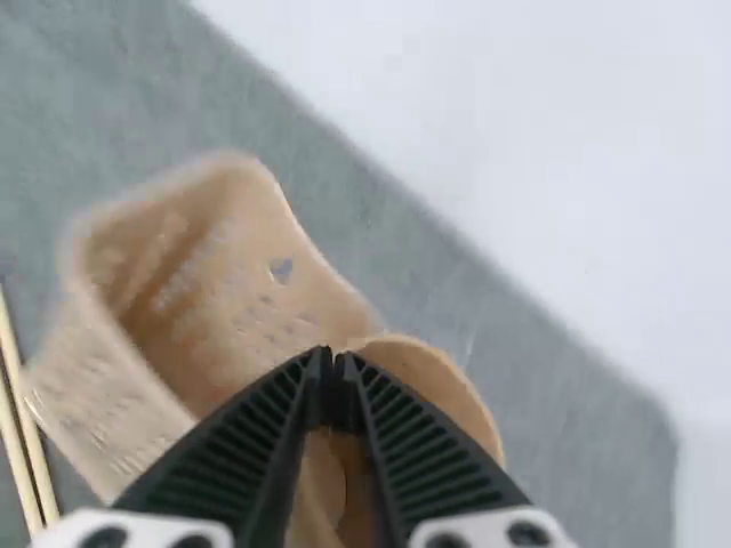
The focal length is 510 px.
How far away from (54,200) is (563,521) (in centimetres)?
44.0

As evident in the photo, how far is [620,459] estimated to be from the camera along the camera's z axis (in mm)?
502

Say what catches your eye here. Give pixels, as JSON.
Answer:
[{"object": "basket", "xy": [150, 296]}, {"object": "tan paper cup", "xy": [428, 377]}]

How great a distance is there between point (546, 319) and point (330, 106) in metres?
0.292

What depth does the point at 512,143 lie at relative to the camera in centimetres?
41.0

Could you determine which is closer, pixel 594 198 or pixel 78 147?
pixel 78 147

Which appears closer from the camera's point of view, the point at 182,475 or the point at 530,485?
the point at 182,475

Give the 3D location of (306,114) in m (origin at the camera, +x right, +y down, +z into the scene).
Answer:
(-0.060, -0.135, 0.435)

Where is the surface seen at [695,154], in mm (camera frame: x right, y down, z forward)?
(229, -87, 373)

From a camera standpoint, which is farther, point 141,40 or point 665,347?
point 665,347

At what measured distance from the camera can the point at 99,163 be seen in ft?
1.047

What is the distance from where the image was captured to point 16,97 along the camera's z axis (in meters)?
0.306

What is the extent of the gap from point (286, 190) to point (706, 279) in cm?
36.7

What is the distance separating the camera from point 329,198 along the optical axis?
414 millimetres

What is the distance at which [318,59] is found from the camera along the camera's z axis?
0.407 metres

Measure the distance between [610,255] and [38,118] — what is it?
1.462 feet

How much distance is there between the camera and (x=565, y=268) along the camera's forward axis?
488 mm

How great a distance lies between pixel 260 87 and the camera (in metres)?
0.417
